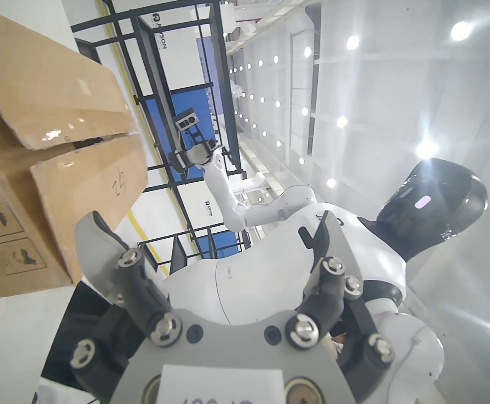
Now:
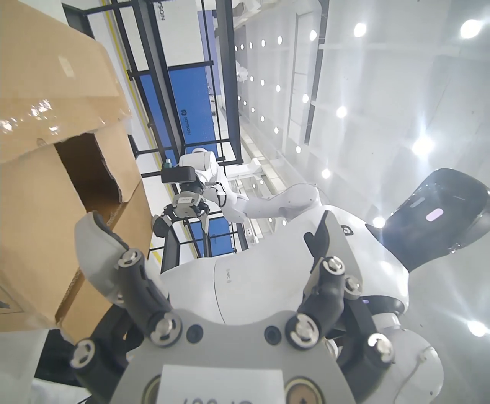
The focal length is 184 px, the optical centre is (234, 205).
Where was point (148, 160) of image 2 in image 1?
[154, 175]
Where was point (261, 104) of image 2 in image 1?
[262, 120]
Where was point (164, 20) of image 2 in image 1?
[165, 49]
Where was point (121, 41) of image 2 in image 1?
[128, 69]
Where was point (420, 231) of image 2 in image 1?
[412, 219]
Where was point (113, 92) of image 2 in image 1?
[120, 109]
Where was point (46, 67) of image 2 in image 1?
[66, 86]
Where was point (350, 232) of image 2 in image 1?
[341, 223]
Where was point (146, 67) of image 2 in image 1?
[150, 92]
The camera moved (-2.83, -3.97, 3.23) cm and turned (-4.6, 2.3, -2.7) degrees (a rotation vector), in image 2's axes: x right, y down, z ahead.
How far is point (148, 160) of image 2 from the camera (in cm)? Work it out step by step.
Same point in image 1: (154, 175)
Lens distortion: small
Without the rotation = (154, 175) rotated by (4.6, -2.3, 2.7) degrees = (145, 155)
Disparity in y = 155 - 160 = -5 px, too small to triangulate
Depth by eye ≈ 280.2 cm
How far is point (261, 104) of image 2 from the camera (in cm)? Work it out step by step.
Same point in image 1: (262, 120)
Lens distortion: small
Without the rotation = (262, 120) rotated by (4.6, -2.3, 2.7) degrees = (260, 103)
Disparity in x = 260 - 261 = -1 px, too small to triangulate
Depth by eye ≈ 653.9 cm
